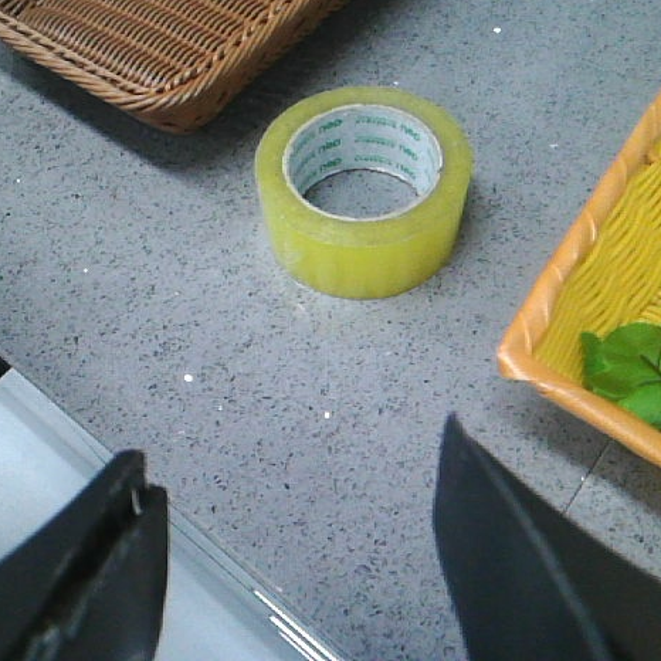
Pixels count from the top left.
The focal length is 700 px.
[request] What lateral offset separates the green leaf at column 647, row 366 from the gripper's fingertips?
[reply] right: 6 inches
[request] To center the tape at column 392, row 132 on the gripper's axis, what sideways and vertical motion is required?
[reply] right: 2 inches, up: 1 inch
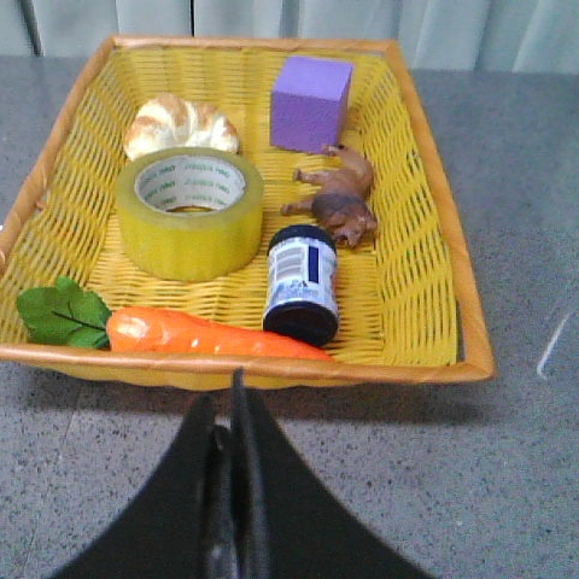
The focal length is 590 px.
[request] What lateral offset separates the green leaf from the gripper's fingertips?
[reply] left: 4 inches
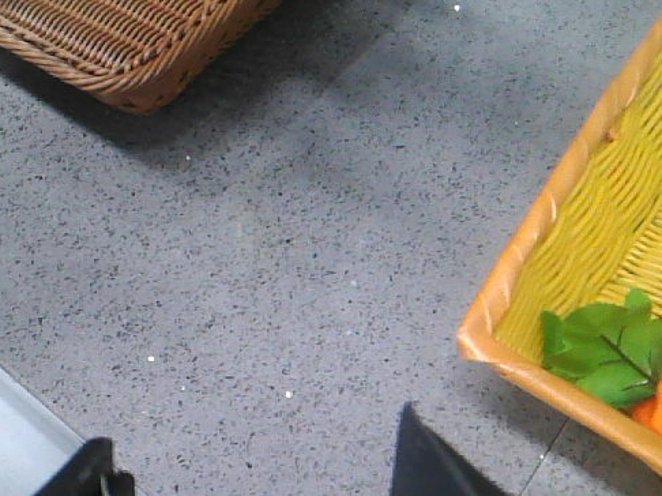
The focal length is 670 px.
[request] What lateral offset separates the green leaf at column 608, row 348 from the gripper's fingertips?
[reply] right: 6 inches
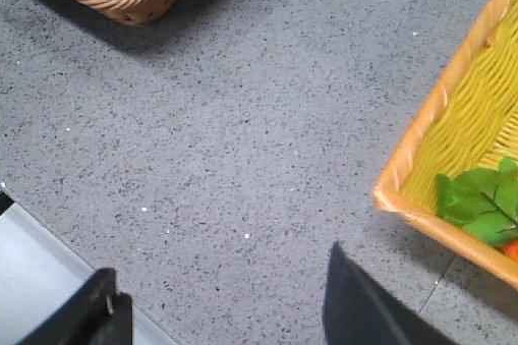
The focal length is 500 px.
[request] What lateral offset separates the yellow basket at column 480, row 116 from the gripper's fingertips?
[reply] right: 6 inches
